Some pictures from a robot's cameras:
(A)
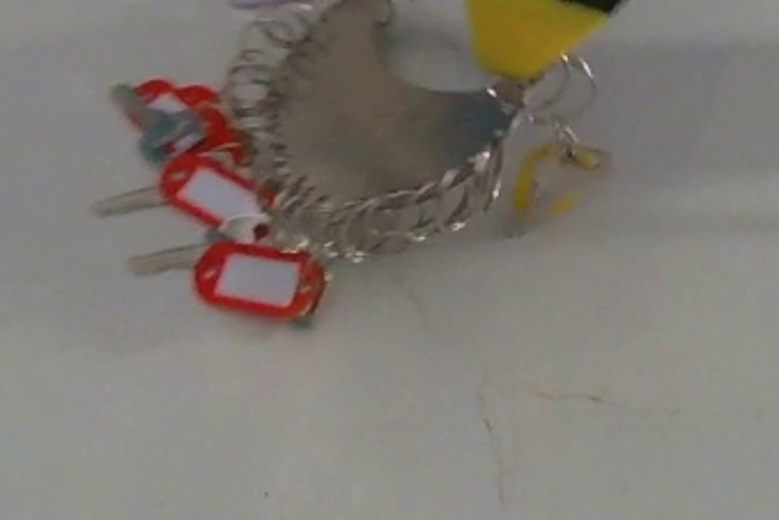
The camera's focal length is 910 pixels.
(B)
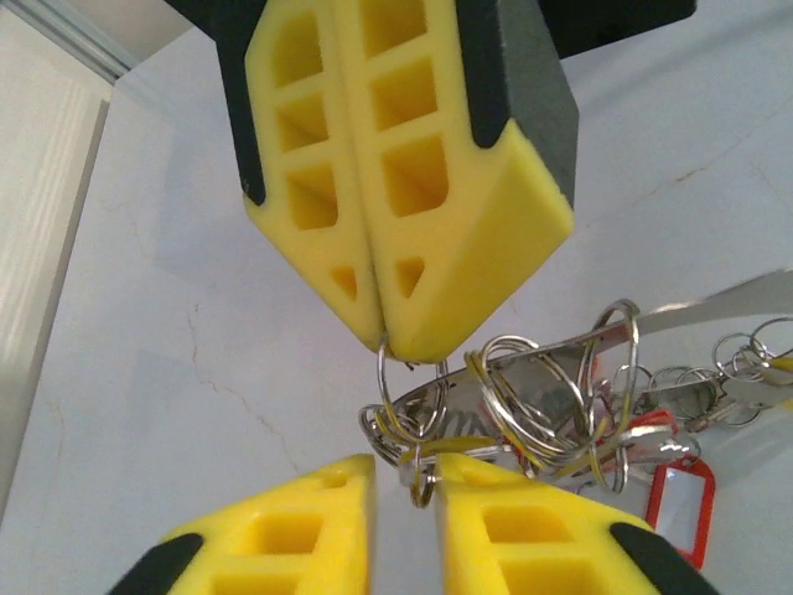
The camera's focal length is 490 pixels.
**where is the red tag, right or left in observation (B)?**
Right.

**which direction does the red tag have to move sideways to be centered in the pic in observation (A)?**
Right.

